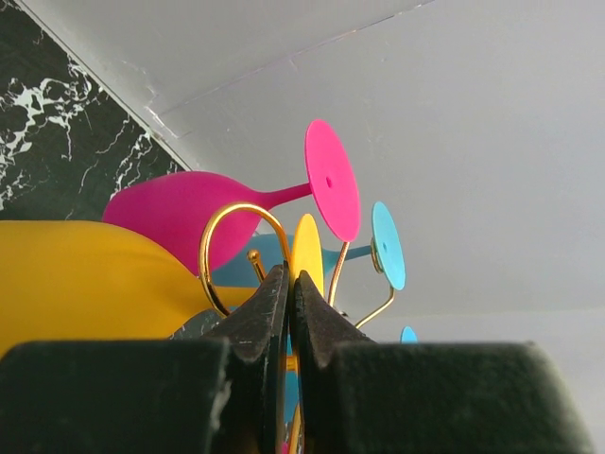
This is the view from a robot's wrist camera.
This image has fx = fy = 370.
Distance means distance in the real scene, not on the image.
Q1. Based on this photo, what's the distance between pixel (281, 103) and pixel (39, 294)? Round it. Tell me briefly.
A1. Estimated: 42 centimetres.

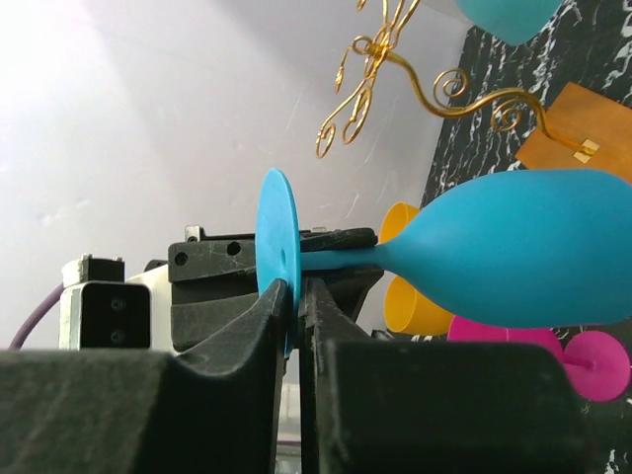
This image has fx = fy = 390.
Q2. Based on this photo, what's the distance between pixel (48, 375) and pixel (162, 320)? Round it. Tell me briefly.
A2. Estimated: 21 centimetres.

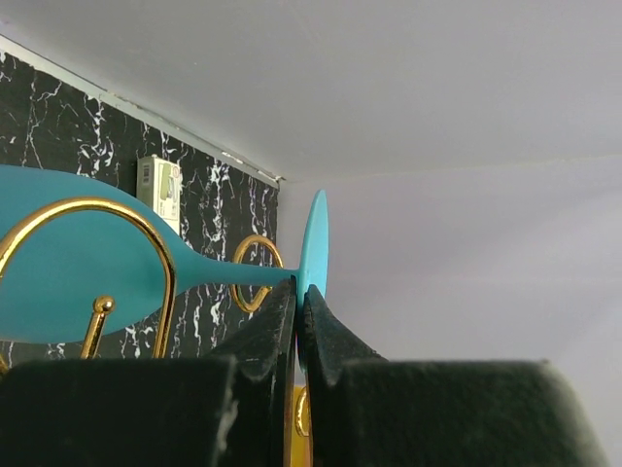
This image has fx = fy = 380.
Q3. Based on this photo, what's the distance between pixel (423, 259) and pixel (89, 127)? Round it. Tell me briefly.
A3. Estimated: 67 centimetres.

